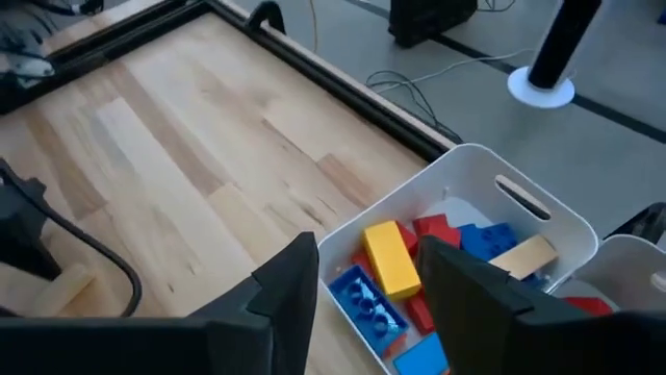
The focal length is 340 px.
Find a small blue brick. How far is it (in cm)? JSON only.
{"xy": [380, 323], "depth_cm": 26.4}
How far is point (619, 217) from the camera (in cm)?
125.2
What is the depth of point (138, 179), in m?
0.43
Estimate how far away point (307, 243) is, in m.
0.10
